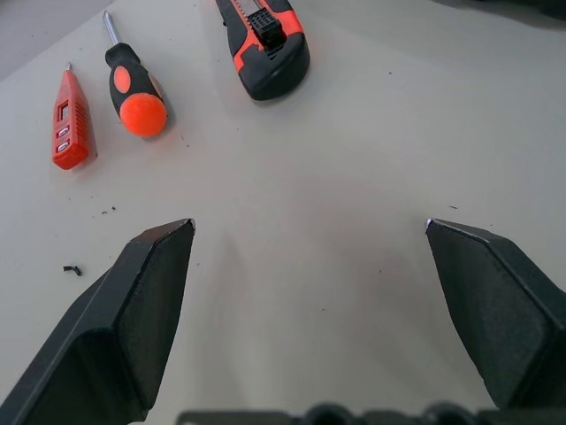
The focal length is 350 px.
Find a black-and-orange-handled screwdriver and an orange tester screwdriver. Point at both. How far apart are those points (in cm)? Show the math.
Black-and-orange-handled screwdriver: pixel (138, 102), depth ≈ 16.7 cm
Orange tester screwdriver: pixel (69, 150), depth ≈ 17.8 cm
Offset across the image ≈ 4.5 cm
Depth offset = 17.8 − 16.7 = 1.1 cm
Total distance = √(offset across the image² + depth offset²) = √(4.5² + 1.1²) = 4.6 cm
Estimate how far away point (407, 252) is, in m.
0.106
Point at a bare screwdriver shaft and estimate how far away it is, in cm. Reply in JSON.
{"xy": [107, 18], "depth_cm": 26.3}
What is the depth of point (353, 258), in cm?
11.3
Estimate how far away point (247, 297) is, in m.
0.117
